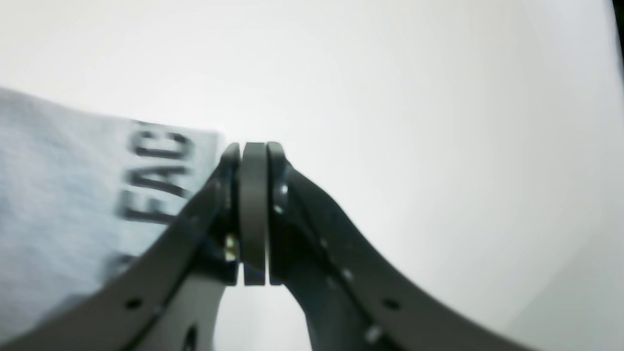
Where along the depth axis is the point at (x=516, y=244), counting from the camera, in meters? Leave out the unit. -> 0.328
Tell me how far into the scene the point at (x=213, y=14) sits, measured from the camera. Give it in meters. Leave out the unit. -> 0.247
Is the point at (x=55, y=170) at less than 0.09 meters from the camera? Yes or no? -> No
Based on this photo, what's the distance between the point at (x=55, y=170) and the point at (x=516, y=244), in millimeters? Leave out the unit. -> 377
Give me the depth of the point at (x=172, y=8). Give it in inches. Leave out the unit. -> 9.2
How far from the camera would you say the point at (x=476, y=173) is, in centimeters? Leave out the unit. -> 32.5
